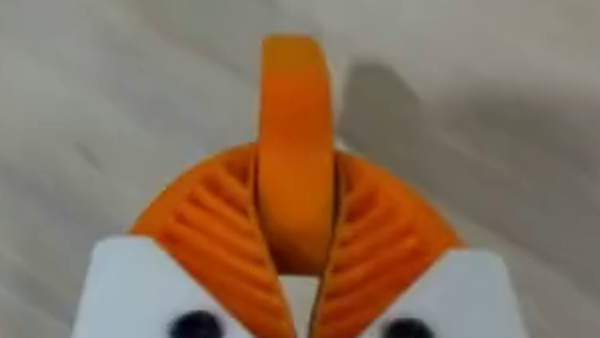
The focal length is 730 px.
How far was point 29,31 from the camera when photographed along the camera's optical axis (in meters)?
0.39

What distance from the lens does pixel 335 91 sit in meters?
0.37

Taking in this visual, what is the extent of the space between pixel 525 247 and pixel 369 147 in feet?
0.30

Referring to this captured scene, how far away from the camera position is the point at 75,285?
39.8 cm

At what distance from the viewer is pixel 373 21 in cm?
36.7

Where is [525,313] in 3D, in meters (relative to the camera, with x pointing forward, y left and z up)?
(0.368, -0.111, -0.071)

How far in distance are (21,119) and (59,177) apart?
3.8cm

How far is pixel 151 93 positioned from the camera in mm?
384

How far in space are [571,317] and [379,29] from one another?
171mm

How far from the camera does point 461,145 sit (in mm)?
367

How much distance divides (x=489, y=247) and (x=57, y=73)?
0.24 metres

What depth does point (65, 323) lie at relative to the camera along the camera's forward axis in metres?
0.40

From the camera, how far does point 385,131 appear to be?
1.217ft

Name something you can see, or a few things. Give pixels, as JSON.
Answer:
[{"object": "orange wedge", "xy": [297, 139]}]

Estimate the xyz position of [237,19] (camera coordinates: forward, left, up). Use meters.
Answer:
(0.375, 0.033, 0.078)
